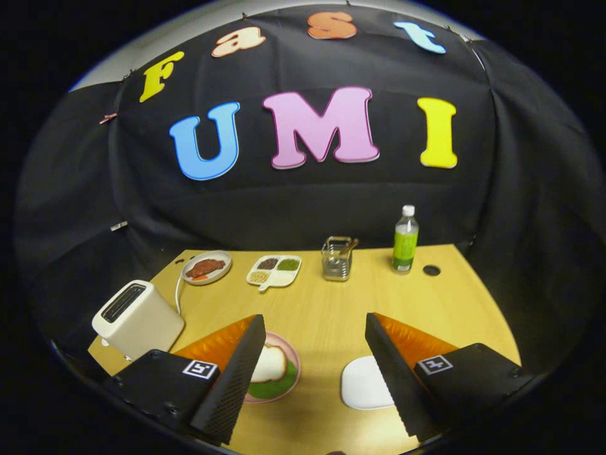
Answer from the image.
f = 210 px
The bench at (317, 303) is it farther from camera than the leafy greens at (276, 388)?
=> yes
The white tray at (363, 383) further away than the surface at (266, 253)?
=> no
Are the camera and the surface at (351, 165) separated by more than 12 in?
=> yes
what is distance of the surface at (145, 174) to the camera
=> 0.781 m.
